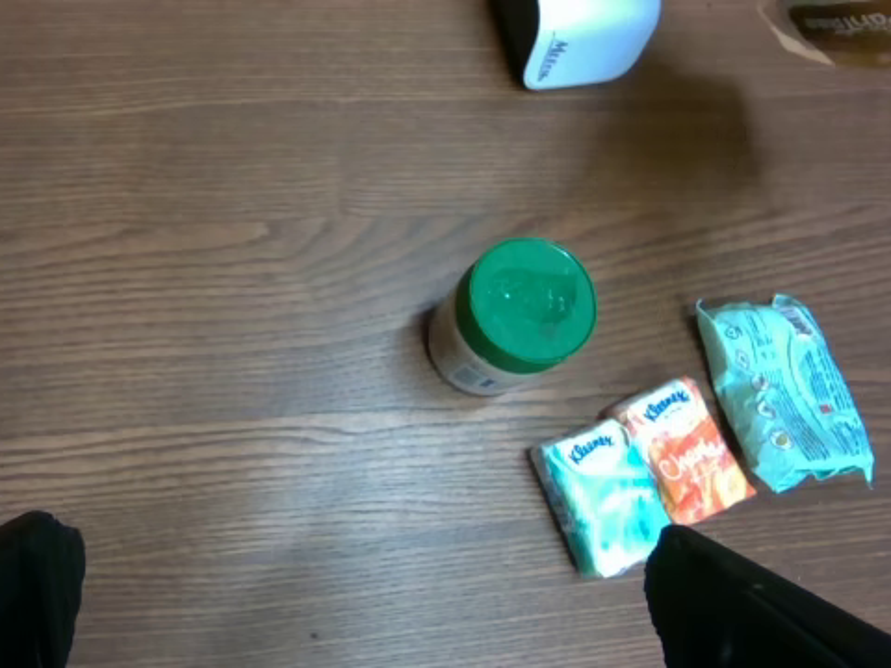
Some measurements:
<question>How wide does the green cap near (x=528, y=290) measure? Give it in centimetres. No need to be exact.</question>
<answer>7 centimetres</answer>
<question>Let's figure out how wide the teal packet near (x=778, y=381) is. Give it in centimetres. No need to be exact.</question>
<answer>8 centimetres</answer>
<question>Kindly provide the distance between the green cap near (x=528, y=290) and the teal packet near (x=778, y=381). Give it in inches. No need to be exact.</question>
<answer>8 inches</answer>
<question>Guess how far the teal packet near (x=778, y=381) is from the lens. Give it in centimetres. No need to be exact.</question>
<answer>36 centimetres</answer>
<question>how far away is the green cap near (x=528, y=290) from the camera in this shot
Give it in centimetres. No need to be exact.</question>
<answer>29 centimetres</answer>
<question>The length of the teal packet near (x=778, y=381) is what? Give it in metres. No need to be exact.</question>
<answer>0.11 metres</answer>
